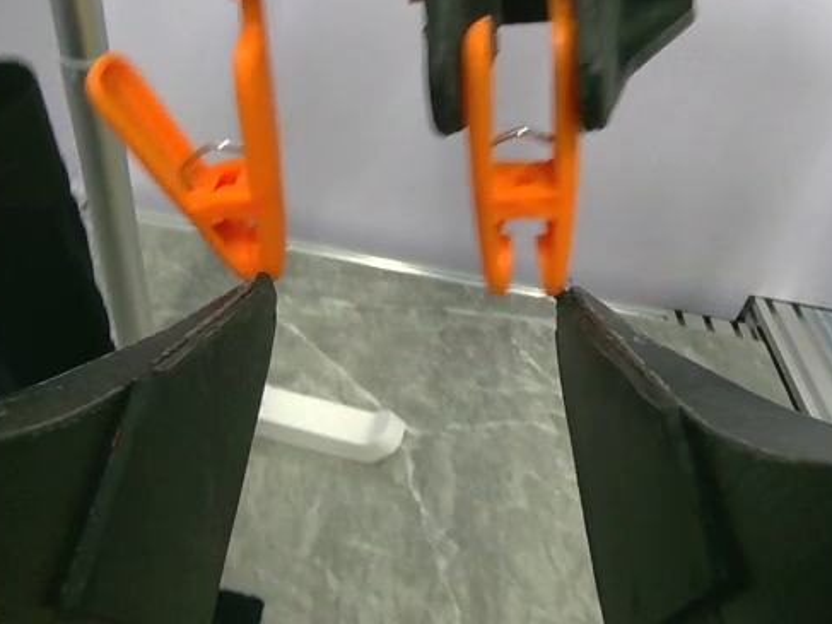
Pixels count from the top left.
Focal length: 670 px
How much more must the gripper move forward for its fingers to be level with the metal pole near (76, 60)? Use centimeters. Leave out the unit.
16.9
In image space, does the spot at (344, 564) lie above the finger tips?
no
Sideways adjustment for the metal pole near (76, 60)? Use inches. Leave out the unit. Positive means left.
6.5
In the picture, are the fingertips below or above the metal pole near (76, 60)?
below
